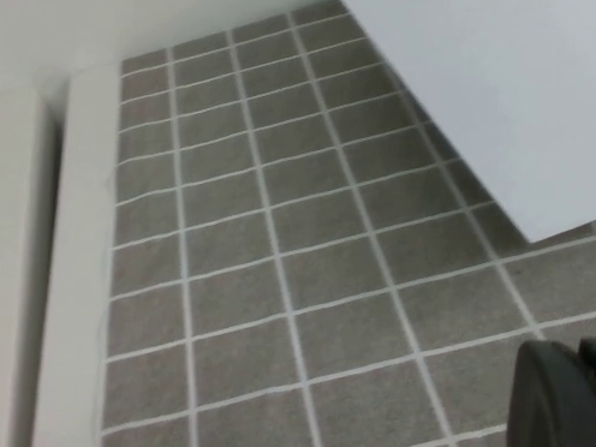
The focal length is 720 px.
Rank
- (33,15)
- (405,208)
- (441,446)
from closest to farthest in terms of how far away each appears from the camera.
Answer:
(441,446) < (405,208) < (33,15)

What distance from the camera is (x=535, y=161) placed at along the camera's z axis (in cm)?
30.9

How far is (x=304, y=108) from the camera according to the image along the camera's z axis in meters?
0.465

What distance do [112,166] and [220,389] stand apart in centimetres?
20.5

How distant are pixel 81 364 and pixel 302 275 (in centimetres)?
11.3

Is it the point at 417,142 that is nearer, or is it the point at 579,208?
the point at 579,208

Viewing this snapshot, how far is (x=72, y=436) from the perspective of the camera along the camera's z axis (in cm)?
31.3

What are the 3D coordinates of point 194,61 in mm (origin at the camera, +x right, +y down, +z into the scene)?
(-79, -122, 545)

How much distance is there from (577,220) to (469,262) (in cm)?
6.8

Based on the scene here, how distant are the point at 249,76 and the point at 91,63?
5.48 inches

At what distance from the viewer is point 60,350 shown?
353mm

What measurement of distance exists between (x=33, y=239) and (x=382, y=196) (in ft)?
0.692

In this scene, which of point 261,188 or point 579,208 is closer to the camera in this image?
point 579,208

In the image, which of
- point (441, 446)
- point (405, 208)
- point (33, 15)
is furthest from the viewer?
point (33, 15)

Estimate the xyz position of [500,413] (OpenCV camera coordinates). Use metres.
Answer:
(0.076, 0.071, 0.277)

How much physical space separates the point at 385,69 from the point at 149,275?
0.695 feet

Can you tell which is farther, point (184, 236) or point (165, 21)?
point (165, 21)

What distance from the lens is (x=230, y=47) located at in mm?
549

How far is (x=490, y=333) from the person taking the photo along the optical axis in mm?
304

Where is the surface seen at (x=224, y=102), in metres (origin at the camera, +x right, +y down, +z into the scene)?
(-0.050, -0.082, 0.492)

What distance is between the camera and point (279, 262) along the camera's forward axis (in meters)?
0.363

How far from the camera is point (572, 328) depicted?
0.977ft

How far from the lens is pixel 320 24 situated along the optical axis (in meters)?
0.545
